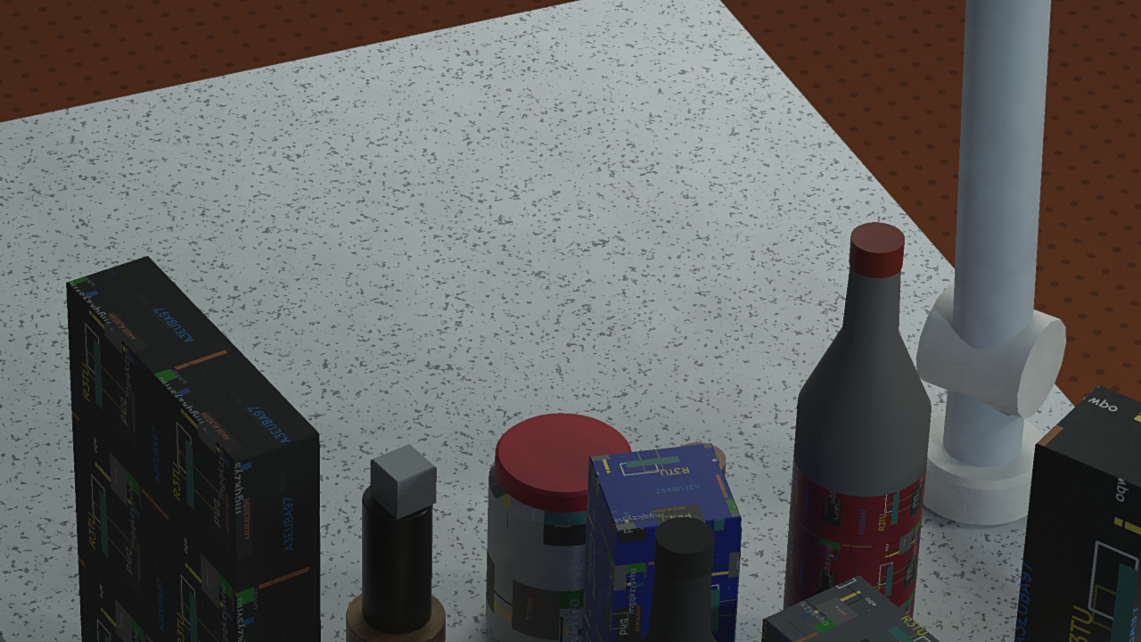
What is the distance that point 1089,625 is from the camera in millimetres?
2635

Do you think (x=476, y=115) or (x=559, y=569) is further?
(x=476, y=115)

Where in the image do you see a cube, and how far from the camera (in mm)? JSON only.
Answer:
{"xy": [403, 481], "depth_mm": 2612}

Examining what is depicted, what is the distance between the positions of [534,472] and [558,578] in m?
0.07

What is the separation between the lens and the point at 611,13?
3.34 metres

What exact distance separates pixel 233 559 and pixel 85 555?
21.2 centimetres

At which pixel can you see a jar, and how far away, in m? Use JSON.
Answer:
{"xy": [541, 525], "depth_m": 2.684}

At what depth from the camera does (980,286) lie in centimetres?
277.5

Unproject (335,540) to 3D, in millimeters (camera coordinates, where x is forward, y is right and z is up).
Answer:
(2837, -142, -133)

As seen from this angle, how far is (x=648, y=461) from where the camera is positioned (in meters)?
2.56

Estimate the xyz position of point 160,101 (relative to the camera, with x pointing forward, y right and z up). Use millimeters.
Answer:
(3227, -282, 151)

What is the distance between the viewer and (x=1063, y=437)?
259.9 cm

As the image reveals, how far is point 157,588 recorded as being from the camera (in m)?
2.57

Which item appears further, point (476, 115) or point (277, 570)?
point (476, 115)

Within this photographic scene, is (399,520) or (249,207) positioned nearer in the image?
(399,520)

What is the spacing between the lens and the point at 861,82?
4.83 metres

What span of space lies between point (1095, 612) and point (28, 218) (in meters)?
0.84

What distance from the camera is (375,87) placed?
324.9 cm

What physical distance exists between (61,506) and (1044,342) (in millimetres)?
605
